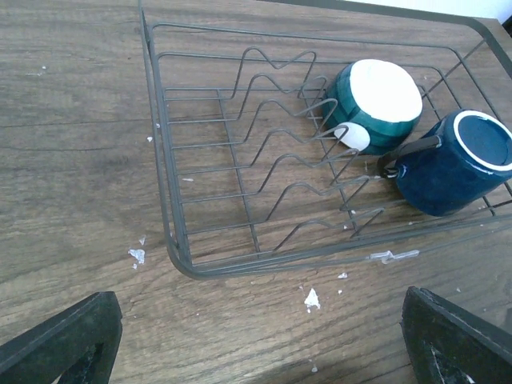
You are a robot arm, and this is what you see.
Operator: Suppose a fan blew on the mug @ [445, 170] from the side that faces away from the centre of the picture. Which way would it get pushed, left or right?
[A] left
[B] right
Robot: A
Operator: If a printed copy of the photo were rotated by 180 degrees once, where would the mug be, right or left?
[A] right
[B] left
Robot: B
